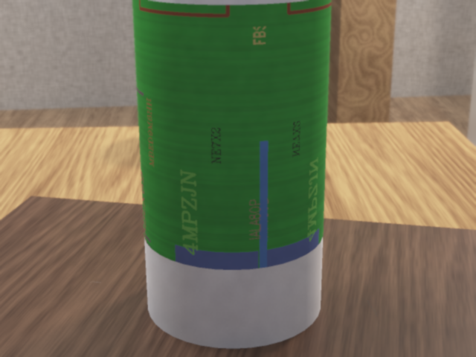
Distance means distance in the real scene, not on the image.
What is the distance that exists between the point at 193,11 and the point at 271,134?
6.0 cm

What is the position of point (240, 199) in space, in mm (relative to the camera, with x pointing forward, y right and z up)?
(330, 1, -9)

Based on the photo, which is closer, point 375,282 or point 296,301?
point 296,301

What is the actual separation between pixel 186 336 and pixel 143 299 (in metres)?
0.048

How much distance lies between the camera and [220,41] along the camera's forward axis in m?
0.307

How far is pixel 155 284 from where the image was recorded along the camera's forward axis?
0.366 m

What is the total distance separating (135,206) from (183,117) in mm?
207

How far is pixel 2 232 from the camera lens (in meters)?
0.480

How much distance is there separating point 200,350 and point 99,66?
119.01 inches

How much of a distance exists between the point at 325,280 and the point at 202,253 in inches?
4.01

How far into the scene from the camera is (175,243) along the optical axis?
13.63 inches

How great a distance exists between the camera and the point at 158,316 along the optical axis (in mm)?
371

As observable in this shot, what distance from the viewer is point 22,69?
323.9 cm

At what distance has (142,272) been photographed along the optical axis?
42.8 cm

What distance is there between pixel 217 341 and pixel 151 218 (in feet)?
0.210

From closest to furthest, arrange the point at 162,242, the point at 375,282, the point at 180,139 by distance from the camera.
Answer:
1. the point at 180,139
2. the point at 162,242
3. the point at 375,282

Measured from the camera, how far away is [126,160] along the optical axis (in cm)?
61.3

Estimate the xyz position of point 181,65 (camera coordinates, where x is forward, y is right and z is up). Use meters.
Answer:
(0.315, -0.023, 0.046)

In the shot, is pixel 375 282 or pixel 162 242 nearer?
pixel 162 242

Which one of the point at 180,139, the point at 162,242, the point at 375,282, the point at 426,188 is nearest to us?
the point at 180,139

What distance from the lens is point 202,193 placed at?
0.331 m

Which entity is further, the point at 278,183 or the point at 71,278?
the point at 71,278

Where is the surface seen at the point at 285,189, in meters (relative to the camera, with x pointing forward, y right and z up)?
(0.335, 0.020, -0.005)
